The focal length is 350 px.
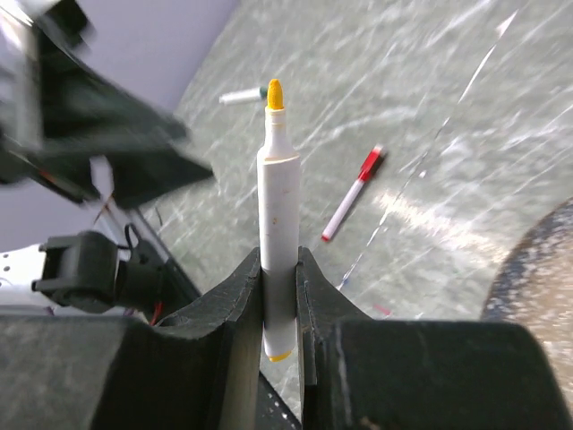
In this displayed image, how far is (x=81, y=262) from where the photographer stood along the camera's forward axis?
1.301 feet

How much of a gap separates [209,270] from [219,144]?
0.200 meters

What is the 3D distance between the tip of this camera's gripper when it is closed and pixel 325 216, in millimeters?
235

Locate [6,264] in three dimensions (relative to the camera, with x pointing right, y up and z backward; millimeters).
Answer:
(-322, -58, -390)

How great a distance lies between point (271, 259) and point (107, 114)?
0.156m

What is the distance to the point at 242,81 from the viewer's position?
1.857ft

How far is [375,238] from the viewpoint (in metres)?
0.337

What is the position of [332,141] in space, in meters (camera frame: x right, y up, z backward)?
(0.046, 0.083, -0.409)

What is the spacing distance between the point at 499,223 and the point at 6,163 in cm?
35.6

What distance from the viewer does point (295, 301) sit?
0.415ft

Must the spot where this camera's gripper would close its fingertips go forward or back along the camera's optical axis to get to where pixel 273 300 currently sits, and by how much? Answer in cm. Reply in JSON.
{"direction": "back", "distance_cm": 2.5}

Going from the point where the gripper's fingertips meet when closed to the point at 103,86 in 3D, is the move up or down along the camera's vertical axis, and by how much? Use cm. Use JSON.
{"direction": "up", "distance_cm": 9.6}

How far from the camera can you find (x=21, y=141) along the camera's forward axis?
0.611 ft

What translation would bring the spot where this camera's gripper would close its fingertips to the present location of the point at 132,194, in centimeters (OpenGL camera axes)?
(-11.6, 3.2, -11.5)

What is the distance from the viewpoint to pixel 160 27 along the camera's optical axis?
0.630 meters

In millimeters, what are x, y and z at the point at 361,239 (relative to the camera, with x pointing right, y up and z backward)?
(67, -26, -346)

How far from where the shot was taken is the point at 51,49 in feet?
0.699

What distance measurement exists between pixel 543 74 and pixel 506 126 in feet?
0.172

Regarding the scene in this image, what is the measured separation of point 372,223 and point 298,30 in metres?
0.340

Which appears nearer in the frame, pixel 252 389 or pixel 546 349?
pixel 252 389

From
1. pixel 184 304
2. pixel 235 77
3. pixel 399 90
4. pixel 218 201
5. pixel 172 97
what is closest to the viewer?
pixel 399 90

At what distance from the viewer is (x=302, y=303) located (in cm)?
8.9

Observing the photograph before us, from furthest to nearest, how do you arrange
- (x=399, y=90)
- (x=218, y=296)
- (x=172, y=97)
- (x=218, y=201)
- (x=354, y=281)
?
(x=172, y=97), (x=218, y=201), (x=399, y=90), (x=354, y=281), (x=218, y=296)

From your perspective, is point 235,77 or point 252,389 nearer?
point 252,389

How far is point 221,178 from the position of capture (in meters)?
0.514

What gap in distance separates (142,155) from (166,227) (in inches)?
12.14
